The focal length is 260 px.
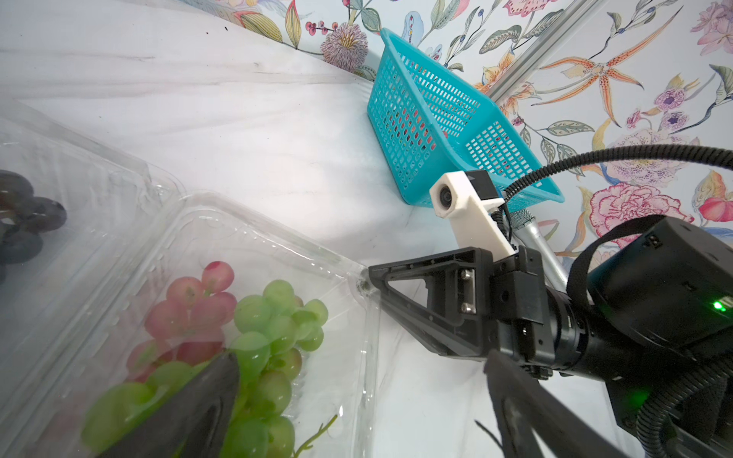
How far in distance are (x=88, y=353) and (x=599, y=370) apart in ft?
0.95

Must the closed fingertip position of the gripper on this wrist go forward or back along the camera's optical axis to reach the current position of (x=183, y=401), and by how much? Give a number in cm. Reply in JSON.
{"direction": "back", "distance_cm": 2.5}

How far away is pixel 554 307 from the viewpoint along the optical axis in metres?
0.16

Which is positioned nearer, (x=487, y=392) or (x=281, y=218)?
(x=281, y=218)

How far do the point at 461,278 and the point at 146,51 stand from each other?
1.125 ft

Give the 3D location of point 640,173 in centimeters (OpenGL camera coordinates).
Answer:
(56.9, 9.6, -52.5)

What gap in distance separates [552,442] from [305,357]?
15.8cm

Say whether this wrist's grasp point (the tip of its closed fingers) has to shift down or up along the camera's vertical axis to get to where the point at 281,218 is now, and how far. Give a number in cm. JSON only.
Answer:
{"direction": "up", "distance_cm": 5.5}

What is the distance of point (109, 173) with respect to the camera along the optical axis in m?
0.18

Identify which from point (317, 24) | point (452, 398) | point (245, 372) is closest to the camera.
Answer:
point (245, 372)

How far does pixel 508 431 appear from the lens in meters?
0.08

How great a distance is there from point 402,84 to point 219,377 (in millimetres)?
346

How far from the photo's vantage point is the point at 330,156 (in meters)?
0.32

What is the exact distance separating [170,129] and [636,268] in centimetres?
34.5

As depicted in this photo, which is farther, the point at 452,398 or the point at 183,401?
the point at 452,398

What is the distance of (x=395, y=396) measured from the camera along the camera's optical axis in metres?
0.21

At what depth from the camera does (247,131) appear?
0.27 metres

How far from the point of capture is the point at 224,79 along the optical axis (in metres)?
0.29

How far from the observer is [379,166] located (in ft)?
1.22

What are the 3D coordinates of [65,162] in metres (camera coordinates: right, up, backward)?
(-0.194, 0.037, -0.167)

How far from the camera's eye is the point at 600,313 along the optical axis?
16.5 centimetres

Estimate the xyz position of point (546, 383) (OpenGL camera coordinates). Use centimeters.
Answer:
(23.6, -19.4, -33.1)

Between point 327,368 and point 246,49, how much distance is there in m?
0.37

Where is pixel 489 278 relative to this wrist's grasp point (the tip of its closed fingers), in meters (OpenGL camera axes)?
(0.080, 0.018, -0.067)

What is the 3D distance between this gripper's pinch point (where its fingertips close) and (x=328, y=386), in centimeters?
11.2

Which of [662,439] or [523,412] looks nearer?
[523,412]

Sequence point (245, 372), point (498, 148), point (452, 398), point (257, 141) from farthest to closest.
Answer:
point (498, 148) > point (257, 141) > point (452, 398) > point (245, 372)
